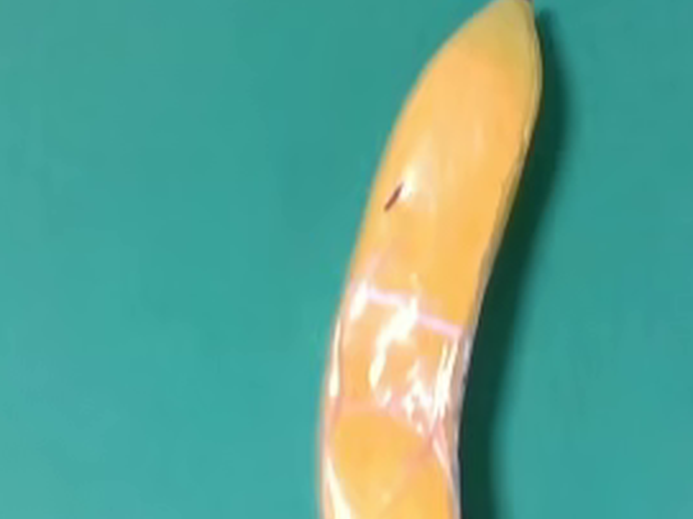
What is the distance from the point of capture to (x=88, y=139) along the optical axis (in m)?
0.39

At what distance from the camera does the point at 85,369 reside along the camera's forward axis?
0.38m

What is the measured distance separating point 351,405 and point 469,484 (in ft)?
0.14

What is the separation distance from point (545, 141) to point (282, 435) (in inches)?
3.78

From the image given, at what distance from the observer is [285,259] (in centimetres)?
37.9

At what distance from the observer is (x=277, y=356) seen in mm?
376

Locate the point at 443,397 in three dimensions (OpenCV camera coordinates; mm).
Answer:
(22, 31, 345)

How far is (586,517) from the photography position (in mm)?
366

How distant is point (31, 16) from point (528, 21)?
12.3 centimetres

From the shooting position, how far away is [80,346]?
379mm

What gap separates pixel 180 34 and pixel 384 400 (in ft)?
0.36

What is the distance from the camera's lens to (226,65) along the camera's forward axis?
387 millimetres

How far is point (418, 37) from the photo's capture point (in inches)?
15.15

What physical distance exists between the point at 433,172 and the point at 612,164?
53mm

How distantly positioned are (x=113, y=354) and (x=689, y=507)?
0.468 feet

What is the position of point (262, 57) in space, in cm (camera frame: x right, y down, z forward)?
(-2.1, -5.0, 38.6)

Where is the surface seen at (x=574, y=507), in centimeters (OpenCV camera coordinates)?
(5.4, 5.9, 36.6)

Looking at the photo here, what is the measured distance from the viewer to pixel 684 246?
1.225 ft
